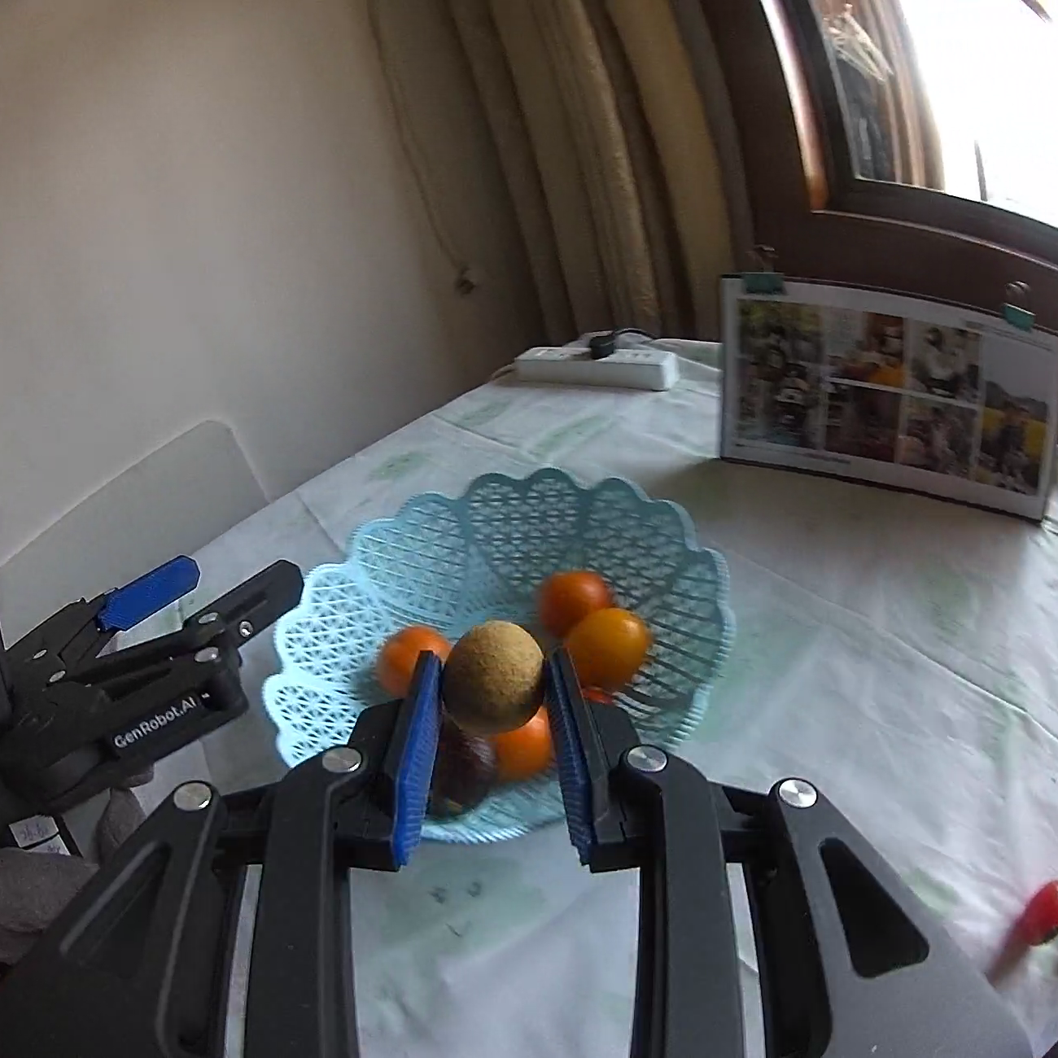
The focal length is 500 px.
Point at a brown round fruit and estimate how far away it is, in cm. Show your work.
Pixel: (496, 662)
Edges: (491, 735), (493, 621)
Span in pixels = sqrt((493 - 491)^2 + (735 - 621)^2) = 114 px
Real span: about 2.8 cm
Distance = focal length * real span / span in pixels = 500 * 2.8 / 114 = 12.3 cm
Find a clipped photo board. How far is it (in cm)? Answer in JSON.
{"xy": [857, 383], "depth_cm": 27.3}
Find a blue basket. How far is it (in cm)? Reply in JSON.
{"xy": [468, 560], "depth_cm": 30.5}
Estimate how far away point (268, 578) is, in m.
0.168
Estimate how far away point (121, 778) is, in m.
0.097
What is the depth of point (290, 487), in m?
0.780
